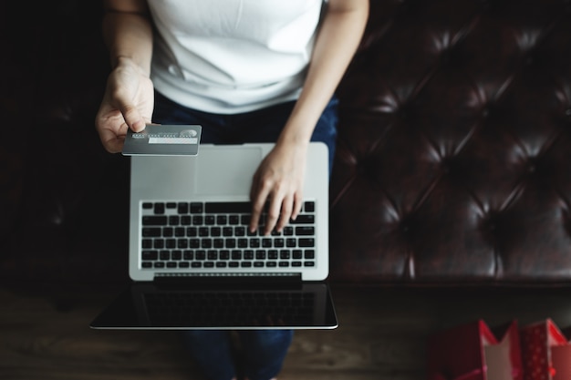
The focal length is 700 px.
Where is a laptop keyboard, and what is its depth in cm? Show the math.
Pixel: (223, 237)
Edges: (142, 233), (314, 242)
Apparent size = sqrt((314 - 142)^2 + (242 - 233)^2) = 172 px
Real size ≈ 25.5 cm
Depth = focal length * real size / apparent size = 700 * 25.5 / 172 = 103.8 cm
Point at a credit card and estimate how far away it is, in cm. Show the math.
Pixel: (163, 140)
Edges: (123, 145), (200, 138)
Apparent size = sqrt((200 - 123)^2 + (145 - 138)^2) = 77 px
Real size ≈ 9.5 cm
Depth = focal length * real size / apparent size = 700 * 9.5 / 77 = 86.4 cm
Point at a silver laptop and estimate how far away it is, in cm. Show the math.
Pixel: (222, 248)
Edges: (130, 242), (327, 253)
Apparent size = sqrt((327 - 130)^2 + (253 - 242)^2) = 197 px
Real size ≈ 29.3 cm
Depth = focal length * real size / apparent size = 700 * 29.3 / 197 = 104.1 cm
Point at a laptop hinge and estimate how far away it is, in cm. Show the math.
Pixel: (230, 279)
Edges: (153, 281), (301, 281)
Apparent size = 301 - 153 = 148 px
Real size ≈ 22.0 cm
Depth = focal length * real size / apparent size = 700 * 22.0 / 148 = 104.1 cm
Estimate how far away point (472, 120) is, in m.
1.133
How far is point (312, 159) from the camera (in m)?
1.044
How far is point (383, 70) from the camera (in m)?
1.160
